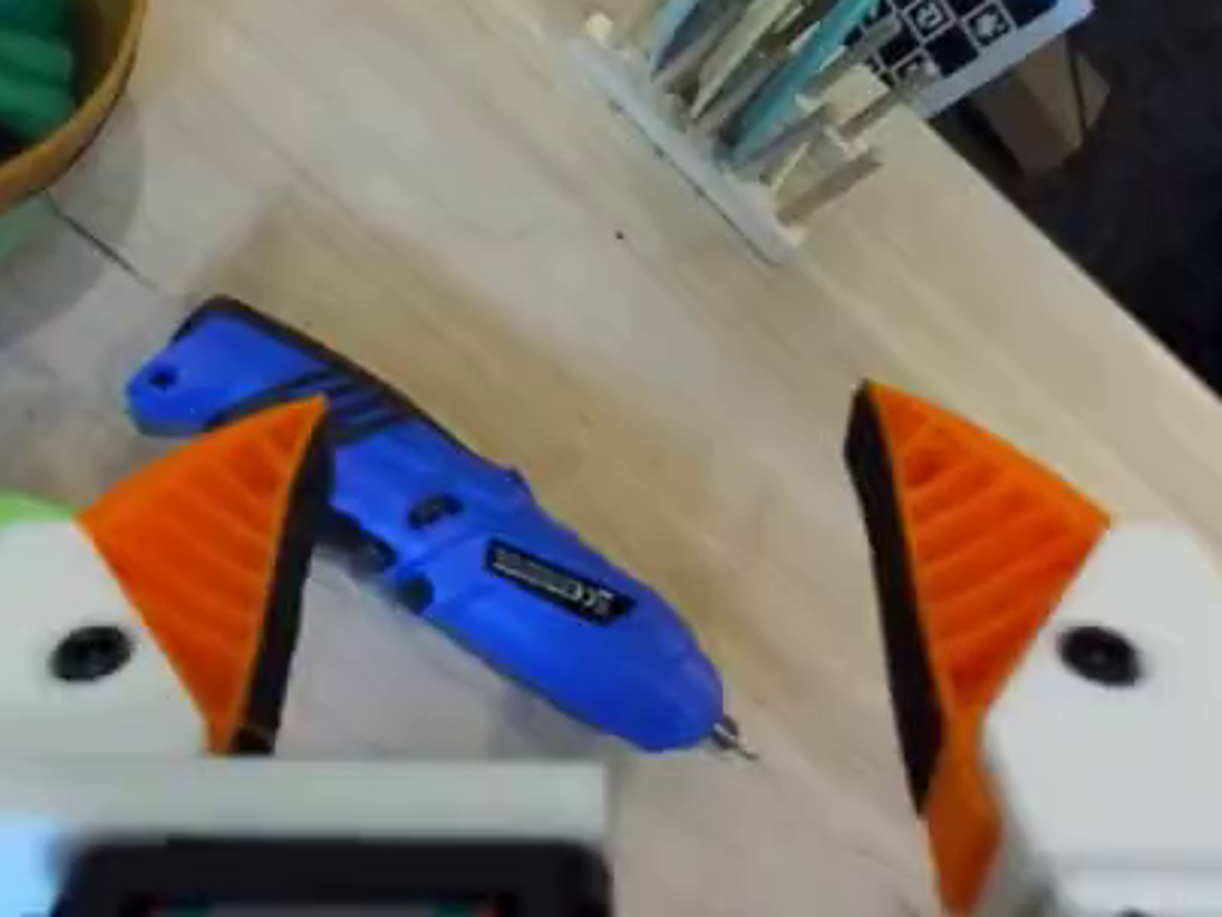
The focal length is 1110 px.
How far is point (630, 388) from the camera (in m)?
0.416
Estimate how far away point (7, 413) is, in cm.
31.0
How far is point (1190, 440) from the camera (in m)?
0.576
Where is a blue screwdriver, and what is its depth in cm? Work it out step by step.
Position in the image: (434, 531)
Edges: (405, 606), (501, 466)
Apparent size = √((501 - 405)² + (606 - 466)²) = 170 px
True size ≈ 5.0 cm
Depth = focal length · true size / apparent size = 1110 · 5.0 / 170 = 32.6 cm
